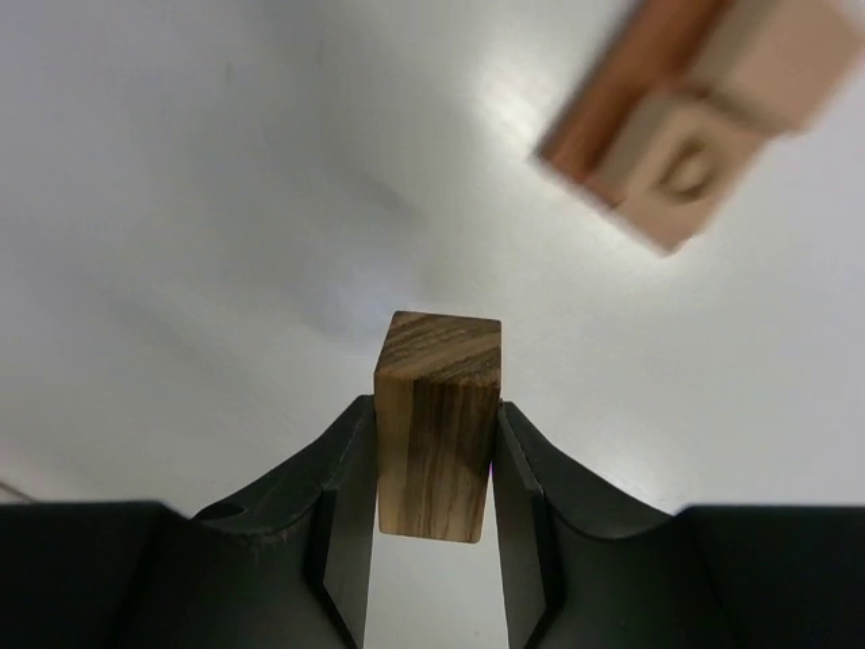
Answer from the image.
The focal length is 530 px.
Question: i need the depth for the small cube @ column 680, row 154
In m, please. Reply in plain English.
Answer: Roughly 0.175 meters from the viewpoint.

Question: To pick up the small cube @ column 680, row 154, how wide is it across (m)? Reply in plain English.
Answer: Best guess: 0.041 meters.

